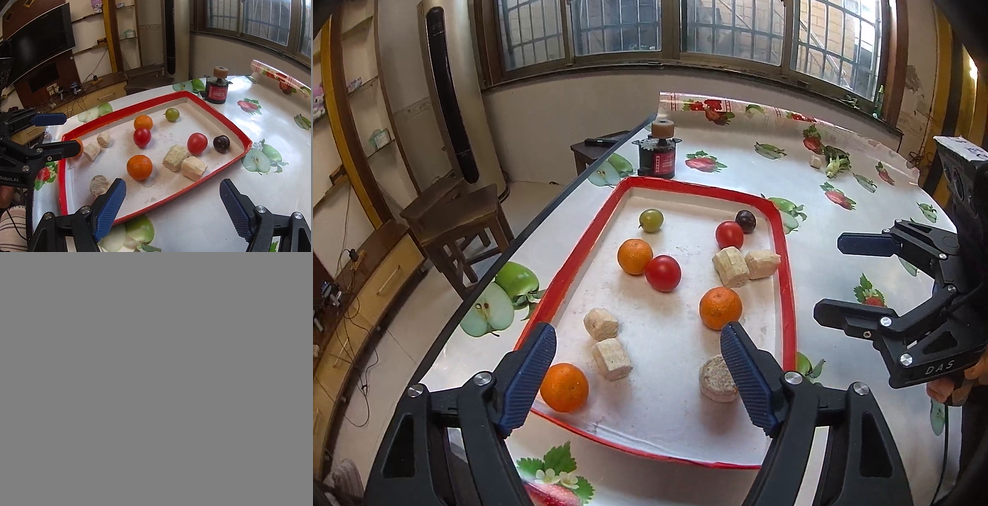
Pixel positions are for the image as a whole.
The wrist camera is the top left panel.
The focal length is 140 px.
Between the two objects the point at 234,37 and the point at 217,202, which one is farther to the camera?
the point at 234,37

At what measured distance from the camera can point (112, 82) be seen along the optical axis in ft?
5.53

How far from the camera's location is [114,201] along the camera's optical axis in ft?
0.29

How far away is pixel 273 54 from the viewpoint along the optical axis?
829mm

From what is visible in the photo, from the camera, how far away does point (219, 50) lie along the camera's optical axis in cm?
143.5

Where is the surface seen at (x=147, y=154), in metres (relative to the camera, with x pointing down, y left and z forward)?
(0.047, 0.013, 0.232)

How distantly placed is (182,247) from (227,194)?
0.10m

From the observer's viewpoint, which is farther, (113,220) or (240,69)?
(240,69)

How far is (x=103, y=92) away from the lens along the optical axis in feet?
5.47

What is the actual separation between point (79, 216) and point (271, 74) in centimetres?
54.9

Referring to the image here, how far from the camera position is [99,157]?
23.8cm

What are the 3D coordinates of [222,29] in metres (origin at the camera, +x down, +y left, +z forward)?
(-1.250, -0.775, 1.366)

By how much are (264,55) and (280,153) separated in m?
1.26

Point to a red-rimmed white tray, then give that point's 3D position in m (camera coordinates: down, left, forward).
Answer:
(211,162), at (0.057, -0.086, 0.205)

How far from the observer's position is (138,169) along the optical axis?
181 mm

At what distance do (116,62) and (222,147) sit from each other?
2.01 m

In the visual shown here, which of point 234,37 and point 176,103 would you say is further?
point 234,37

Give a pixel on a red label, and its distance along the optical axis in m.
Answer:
(216, 90), 0.315 m

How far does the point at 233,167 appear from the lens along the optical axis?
194 mm
